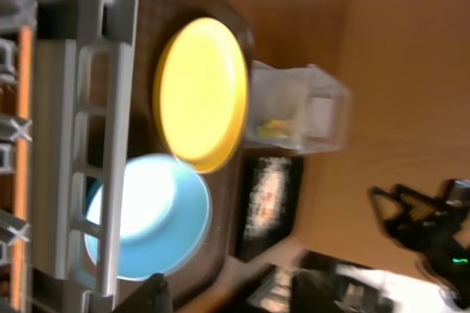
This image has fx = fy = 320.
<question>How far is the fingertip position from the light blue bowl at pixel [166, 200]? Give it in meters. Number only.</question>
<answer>0.292</answer>
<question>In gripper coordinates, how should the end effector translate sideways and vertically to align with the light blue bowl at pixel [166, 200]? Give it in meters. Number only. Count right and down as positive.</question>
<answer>-0.069, 0.119</answer>
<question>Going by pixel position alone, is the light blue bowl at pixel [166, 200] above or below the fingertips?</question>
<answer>above</answer>
